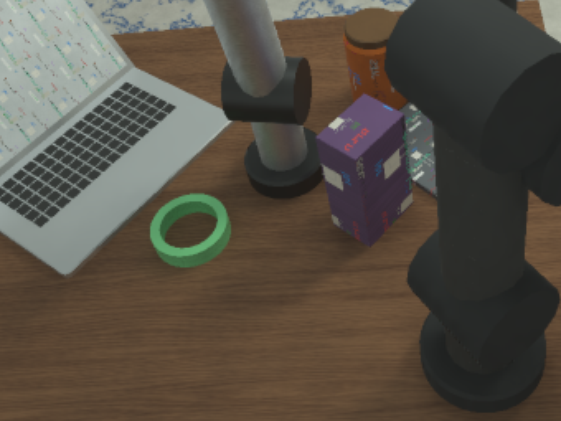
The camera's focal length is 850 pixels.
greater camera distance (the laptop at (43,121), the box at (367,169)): The laptop.
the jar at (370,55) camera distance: 1.12 m.
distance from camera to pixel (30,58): 1.28 m.
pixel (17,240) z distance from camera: 1.17 m.
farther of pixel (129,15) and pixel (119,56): Pixel (129,15).
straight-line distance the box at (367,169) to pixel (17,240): 0.50 m.
